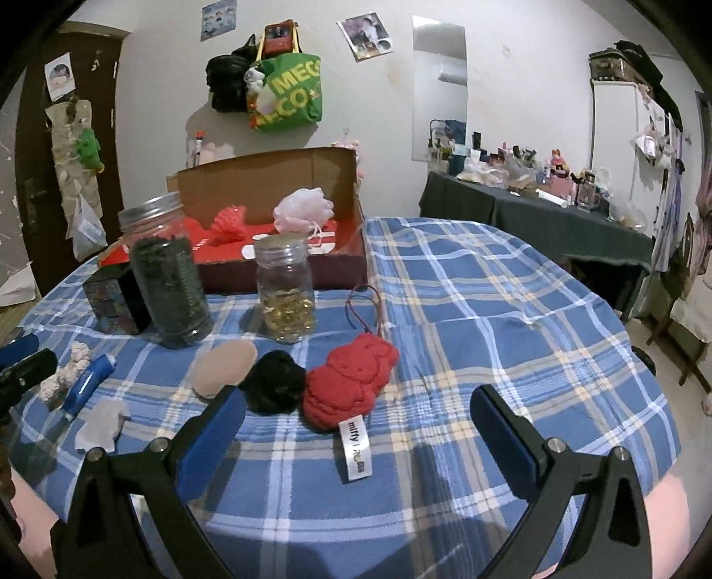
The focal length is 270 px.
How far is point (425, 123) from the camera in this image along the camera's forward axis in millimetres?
1105

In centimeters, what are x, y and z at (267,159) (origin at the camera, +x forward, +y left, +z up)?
(41.5, 16.0, 26.7)

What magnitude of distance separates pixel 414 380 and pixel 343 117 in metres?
1.328

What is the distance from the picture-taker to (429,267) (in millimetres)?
328

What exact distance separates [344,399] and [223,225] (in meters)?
0.350

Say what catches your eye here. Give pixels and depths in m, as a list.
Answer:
- red plush (351,387): 0.144 m

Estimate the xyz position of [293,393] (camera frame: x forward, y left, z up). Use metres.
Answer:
(0.147, 0.036, -0.047)

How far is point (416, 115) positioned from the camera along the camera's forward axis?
1081 millimetres

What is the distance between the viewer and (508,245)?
383 millimetres

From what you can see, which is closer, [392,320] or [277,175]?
[392,320]

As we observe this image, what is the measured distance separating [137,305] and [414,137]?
1366mm

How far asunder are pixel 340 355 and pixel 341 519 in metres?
0.095

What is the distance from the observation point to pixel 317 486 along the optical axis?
0.382 ft

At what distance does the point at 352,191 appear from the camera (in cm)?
42.5

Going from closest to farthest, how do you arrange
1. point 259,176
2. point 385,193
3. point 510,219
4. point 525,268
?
point 525,268 → point 259,176 → point 510,219 → point 385,193

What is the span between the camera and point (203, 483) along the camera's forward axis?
0.063 metres

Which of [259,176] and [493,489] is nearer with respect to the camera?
[493,489]

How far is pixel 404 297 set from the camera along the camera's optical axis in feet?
0.879
